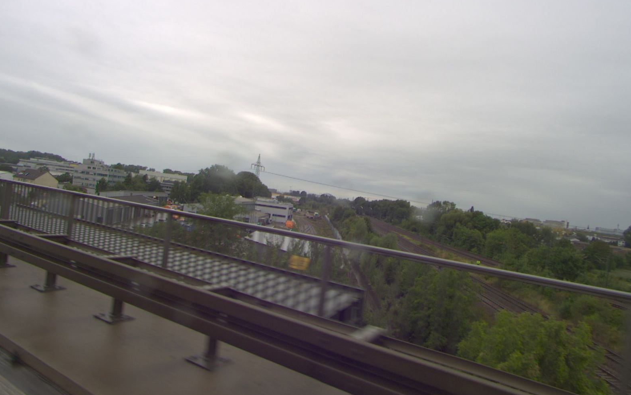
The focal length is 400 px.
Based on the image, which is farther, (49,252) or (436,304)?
(436,304)

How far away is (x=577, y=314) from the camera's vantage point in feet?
175

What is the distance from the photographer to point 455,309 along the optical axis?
44185 millimetres

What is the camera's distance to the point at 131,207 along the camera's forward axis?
207 inches

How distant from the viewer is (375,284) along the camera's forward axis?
78.5 meters

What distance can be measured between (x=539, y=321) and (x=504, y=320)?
7.26 ft

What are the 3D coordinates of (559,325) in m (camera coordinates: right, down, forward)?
(16.33, 8.28, 26.30)

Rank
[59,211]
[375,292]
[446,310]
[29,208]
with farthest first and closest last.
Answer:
[375,292] > [446,310] > [29,208] > [59,211]

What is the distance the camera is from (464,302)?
46.6 m

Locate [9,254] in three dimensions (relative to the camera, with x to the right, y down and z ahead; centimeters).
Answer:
(-335, 59, 430)

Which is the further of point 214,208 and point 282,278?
point 214,208

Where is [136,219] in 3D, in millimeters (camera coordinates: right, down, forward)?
(-2375, 284, 5229)

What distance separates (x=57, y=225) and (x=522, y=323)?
1317 inches

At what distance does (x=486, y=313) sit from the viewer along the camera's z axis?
50.0m

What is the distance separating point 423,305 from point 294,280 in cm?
2924

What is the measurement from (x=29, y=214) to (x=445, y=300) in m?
44.6

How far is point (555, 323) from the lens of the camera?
26.7m

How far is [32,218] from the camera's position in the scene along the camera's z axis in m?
6.66

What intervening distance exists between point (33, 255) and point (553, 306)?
6717 cm

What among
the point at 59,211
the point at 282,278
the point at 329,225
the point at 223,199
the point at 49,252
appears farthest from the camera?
the point at 223,199

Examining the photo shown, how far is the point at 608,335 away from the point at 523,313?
2703 centimetres

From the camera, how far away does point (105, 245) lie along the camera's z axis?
6743 mm

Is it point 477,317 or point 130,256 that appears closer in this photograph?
point 130,256
